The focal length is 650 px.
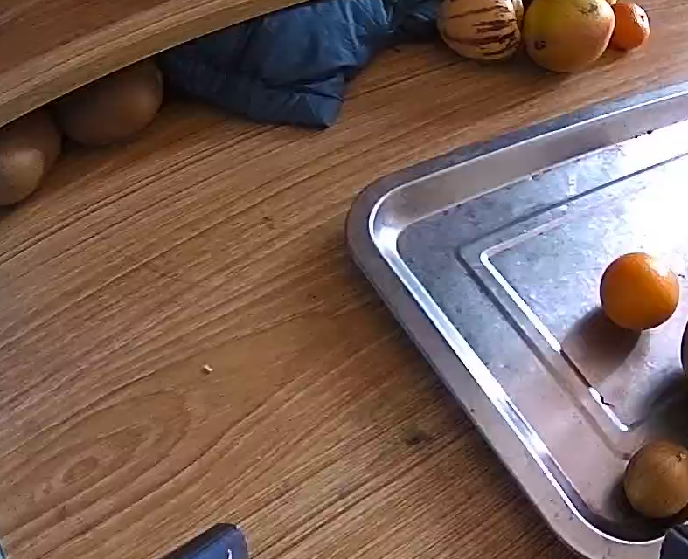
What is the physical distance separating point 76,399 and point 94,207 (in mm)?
110

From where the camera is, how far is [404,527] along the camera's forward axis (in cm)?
21.1

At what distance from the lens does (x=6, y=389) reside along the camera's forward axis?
25.3 cm

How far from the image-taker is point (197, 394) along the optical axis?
0.813 ft

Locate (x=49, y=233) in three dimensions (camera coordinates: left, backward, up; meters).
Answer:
(0.151, -0.308, 0.027)

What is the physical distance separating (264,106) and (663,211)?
0.217m

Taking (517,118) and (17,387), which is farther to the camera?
(517,118)

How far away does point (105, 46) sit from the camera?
0.965 feet

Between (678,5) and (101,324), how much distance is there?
481 mm

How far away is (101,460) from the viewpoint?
0.232 metres

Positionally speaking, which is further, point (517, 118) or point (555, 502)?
point (517, 118)

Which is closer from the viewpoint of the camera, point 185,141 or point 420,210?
point 420,210

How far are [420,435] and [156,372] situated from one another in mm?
109

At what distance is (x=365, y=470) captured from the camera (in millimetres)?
225

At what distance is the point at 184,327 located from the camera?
268 millimetres

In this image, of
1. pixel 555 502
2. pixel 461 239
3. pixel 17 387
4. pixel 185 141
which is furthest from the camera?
pixel 185 141

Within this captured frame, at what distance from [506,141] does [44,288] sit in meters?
0.234

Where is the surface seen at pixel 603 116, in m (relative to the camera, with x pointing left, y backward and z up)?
(-0.138, -0.327, 0.093)

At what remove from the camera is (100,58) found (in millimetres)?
291

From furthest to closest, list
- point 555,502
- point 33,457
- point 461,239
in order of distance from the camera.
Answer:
1. point 461,239
2. point 33,457
3. point 555,502

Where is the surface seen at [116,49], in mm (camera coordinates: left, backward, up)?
(114, -293, 115)

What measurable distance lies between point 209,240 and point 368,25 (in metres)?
0.160

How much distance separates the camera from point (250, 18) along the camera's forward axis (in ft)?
1.072
